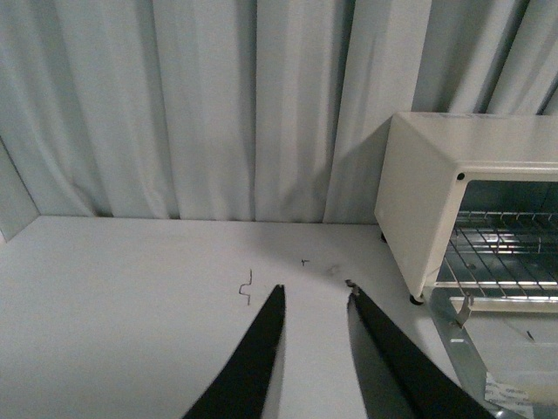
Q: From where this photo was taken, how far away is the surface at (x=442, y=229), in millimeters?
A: 358 mm
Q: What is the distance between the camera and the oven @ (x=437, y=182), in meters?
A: 0.359 m
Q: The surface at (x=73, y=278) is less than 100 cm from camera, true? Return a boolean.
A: True
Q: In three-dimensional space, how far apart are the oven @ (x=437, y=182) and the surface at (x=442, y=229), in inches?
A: 1.9 in
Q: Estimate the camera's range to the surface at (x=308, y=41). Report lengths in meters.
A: 0.436 m
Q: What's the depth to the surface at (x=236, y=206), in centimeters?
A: 58.6 cm
